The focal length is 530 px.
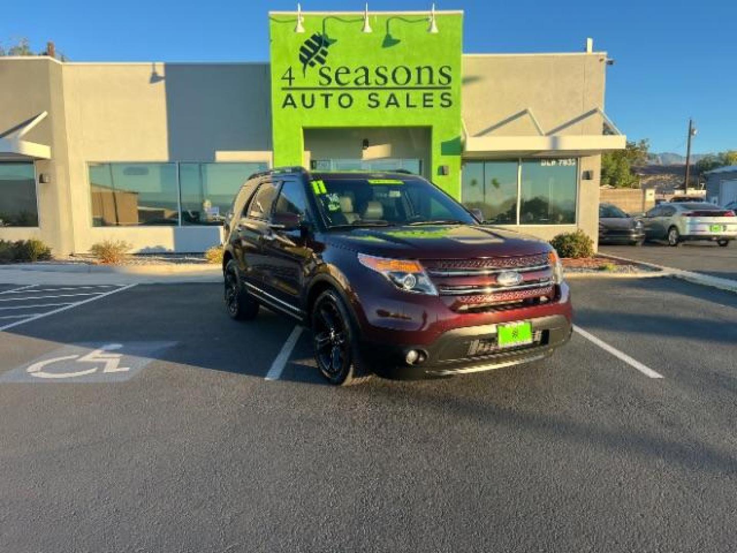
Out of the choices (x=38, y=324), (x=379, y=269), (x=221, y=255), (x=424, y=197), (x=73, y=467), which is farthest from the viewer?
(x=221, y=255)

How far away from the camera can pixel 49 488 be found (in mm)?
3074

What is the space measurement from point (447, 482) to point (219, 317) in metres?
5.22

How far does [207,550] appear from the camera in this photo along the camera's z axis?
8.30ft

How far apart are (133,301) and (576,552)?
27.0ft

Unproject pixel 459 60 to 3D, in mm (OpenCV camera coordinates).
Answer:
(2289, -5418, 13297)

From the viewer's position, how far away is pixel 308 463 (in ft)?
11.0

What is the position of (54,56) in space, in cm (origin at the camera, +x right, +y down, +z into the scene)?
(-912, -639, 1541)

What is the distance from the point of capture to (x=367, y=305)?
13.3ft

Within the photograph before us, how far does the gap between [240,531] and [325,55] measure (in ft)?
41.3

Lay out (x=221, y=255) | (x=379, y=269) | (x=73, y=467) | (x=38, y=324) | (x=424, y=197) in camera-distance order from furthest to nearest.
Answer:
(x=221, y=255) > (x=38, y=324) > (x=424, y=197) > (x=379, y=269) > (x=73, y=467)

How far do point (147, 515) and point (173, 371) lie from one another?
2515 millimetres

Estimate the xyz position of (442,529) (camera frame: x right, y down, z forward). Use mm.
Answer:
(376, 1275, 2678)

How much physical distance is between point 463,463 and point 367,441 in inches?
27.0

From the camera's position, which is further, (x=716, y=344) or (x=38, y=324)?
(x=38, y=324)

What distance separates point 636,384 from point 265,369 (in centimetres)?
341

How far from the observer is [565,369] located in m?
5.08

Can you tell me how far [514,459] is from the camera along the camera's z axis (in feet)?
11.0

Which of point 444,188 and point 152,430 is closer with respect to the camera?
point 152,430

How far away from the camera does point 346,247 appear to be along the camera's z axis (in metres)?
4.39

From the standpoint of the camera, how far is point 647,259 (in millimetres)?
14180

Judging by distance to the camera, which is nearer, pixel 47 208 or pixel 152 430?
pixel 152 430

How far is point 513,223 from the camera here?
15.0m
